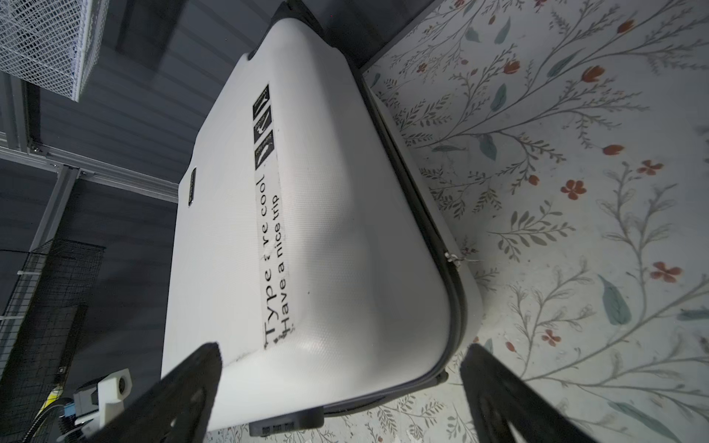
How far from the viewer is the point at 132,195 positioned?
0.771 m

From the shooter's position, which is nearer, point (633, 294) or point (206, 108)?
point (633, 294)

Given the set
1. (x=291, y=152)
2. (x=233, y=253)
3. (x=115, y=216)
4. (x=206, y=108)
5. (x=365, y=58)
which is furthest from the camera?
(x=115, y=216)

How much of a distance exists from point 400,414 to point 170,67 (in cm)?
66.0

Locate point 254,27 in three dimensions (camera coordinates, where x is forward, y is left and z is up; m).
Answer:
(0.431, 0.152, 0.306)

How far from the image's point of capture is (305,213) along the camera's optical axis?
147 millimetres

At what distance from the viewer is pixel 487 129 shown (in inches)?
11.39

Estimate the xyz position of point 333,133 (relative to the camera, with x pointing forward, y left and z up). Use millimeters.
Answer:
(173, 6, 54)

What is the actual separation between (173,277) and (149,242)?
2.040 ft

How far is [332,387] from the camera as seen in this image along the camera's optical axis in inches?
4.96

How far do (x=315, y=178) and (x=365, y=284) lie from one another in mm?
68

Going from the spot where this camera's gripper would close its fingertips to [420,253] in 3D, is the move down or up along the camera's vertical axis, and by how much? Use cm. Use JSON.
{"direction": "up", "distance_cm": 2.8}

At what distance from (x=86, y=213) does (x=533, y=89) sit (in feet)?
3.300

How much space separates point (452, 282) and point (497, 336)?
0.125m

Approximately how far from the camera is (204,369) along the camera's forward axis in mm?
84

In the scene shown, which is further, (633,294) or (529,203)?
(529,203)

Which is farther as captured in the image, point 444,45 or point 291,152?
point 444,45

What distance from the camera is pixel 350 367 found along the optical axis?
0.122 m

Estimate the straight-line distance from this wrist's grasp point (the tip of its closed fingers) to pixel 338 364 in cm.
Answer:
3.2

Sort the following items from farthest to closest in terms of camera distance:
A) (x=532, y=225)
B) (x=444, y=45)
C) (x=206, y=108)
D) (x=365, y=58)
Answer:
(x=206, y=108) > (x=365, y=58) > (x=444, y=45) > (x=532, y=225)

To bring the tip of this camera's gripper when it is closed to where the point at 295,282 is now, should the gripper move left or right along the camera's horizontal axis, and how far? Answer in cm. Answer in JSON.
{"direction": "left", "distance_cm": 2.4}

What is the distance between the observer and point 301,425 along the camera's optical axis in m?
0.177

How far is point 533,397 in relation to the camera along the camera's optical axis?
0.213ft

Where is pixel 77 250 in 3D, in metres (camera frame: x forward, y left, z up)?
(0.639, 0.681, -0.083)

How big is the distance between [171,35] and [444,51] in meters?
0.455

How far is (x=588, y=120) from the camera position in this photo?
0.746 feet

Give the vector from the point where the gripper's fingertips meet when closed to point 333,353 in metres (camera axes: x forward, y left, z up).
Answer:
(0.026, 0.003, -0.012)
